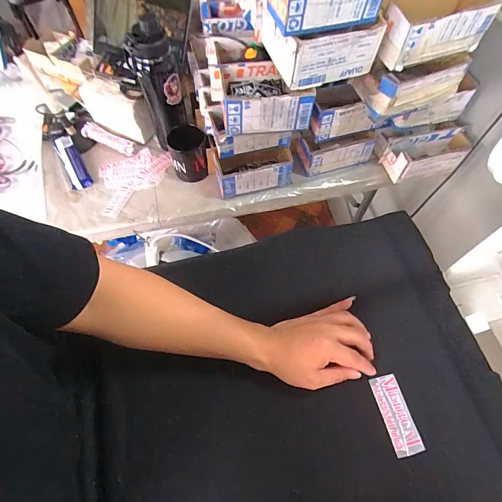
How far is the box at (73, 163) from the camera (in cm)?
76.2
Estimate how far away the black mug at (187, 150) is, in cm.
72.9
